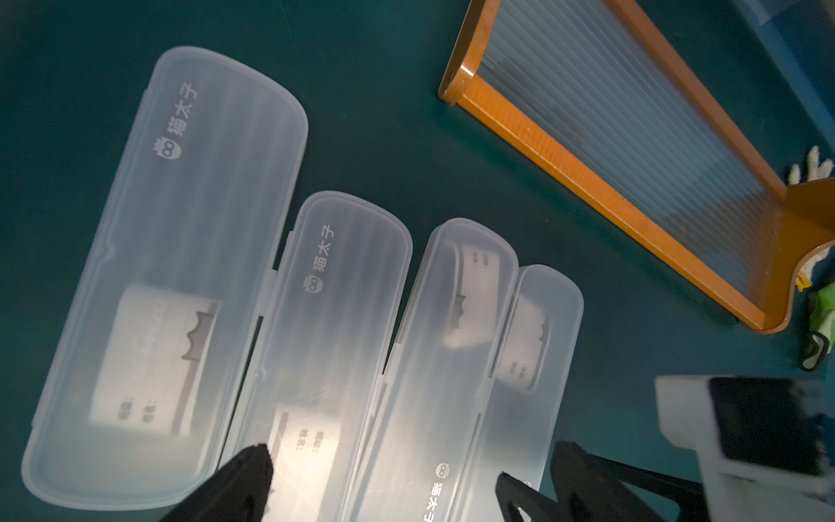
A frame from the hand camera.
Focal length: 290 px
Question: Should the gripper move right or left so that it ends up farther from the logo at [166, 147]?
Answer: right

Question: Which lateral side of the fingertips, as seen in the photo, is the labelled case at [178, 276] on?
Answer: left

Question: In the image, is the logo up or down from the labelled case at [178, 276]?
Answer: up

